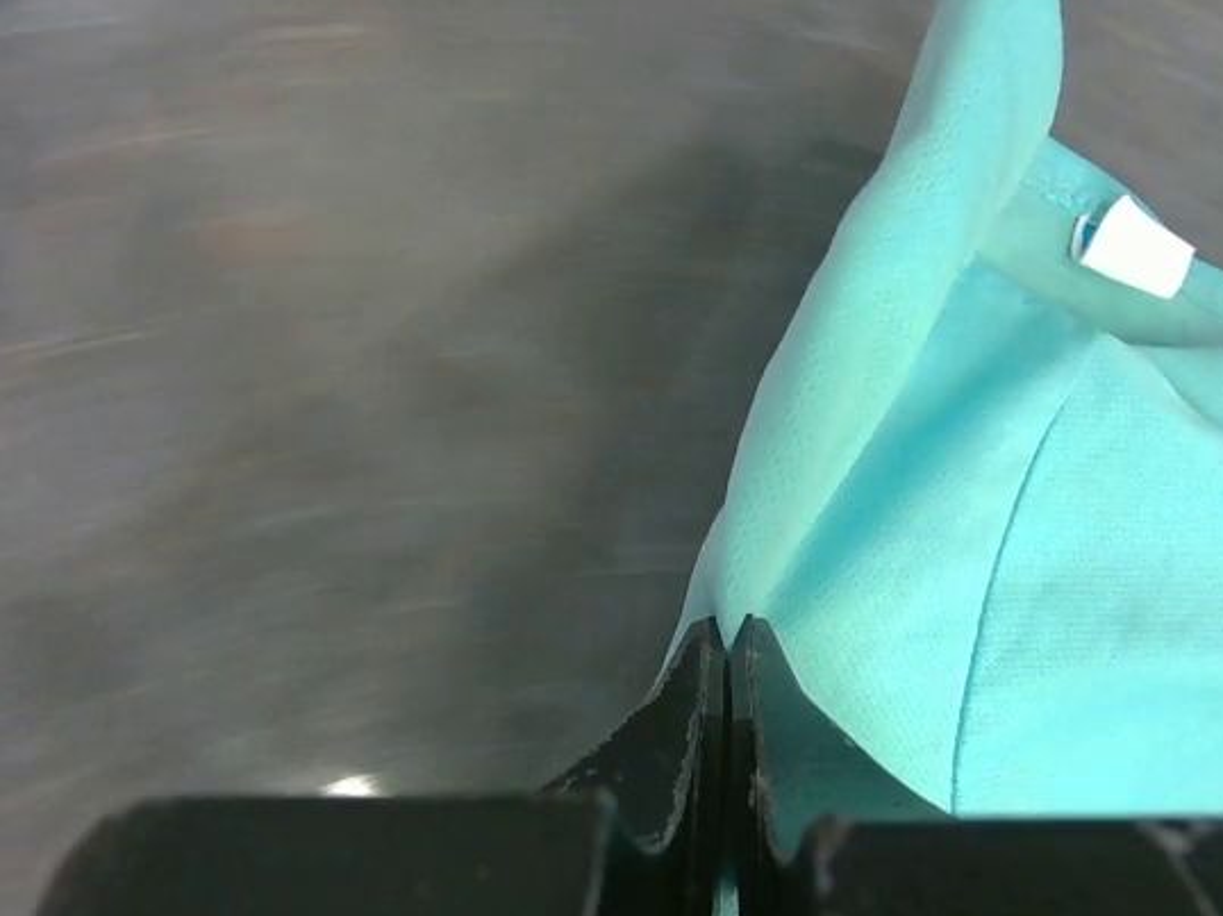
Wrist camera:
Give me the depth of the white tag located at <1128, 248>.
0.21 m

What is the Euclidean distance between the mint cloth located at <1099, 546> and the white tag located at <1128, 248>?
0.07 m

